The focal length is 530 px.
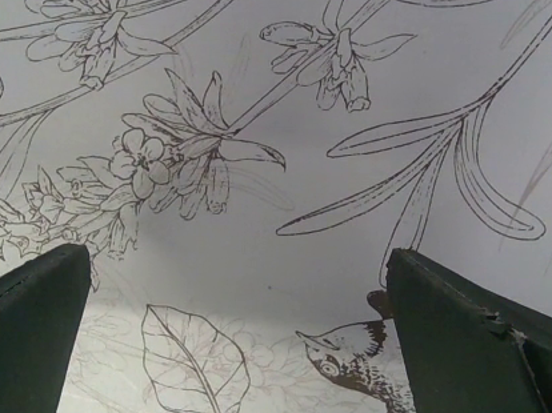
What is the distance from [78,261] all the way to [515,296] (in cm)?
13.2

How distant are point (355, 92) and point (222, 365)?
0.098 m

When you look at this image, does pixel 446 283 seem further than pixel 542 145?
No

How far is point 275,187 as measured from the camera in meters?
0.168

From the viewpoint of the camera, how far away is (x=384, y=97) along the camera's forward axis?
0.164 metres

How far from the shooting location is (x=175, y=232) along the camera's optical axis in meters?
0.170

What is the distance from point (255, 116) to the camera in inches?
6.54

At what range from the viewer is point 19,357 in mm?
101

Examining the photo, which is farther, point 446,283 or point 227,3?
point 227,3

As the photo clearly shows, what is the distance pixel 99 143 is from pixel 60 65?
0.094 ft

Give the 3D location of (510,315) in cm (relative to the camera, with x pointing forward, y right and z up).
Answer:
(9.7, 4.2, -2.0)

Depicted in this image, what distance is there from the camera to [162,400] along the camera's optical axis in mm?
175

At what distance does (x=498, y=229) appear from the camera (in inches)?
6.55

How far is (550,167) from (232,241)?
0.101 meters

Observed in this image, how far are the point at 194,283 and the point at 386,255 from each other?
62 millimetres

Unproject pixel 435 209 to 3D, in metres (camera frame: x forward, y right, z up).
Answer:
(0.167, 0.049, -0.001)

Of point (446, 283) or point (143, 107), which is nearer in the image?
point (446, 283)

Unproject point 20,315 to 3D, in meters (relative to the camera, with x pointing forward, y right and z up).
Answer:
(0.101, -0.051, -0.022)

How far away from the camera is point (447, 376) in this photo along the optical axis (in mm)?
111

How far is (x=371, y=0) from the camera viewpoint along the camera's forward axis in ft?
0.533

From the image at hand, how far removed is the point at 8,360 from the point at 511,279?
14.3 centimetres
